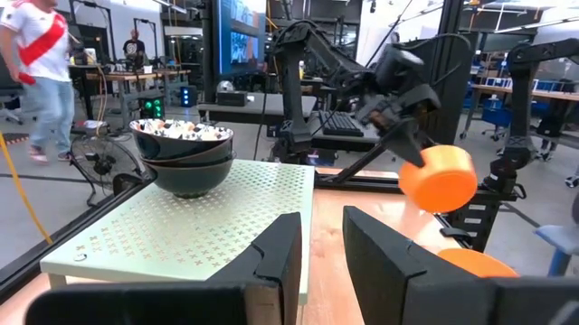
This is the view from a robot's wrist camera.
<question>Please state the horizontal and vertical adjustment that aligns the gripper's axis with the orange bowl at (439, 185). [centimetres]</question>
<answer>Move the gripper 22 cm right and 13 cm down.</answer>
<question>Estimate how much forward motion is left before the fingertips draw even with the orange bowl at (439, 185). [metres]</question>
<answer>About 0.33 m, forward only.</answer>
